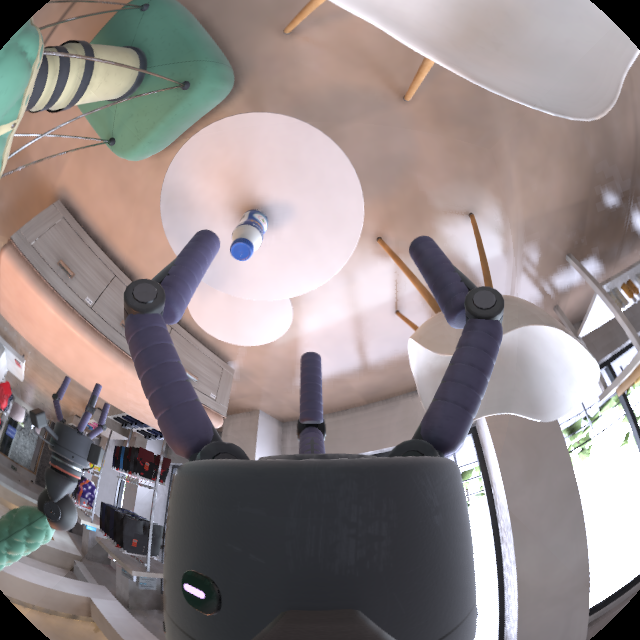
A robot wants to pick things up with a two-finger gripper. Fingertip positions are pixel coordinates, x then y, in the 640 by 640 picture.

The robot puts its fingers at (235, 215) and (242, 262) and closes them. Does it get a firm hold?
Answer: Yes

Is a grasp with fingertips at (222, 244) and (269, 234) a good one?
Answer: Yes

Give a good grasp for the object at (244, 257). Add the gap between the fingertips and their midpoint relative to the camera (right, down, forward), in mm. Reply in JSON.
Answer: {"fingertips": [[217, 237], [274, 239]], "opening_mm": 85, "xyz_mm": [-107, -118, 340]}

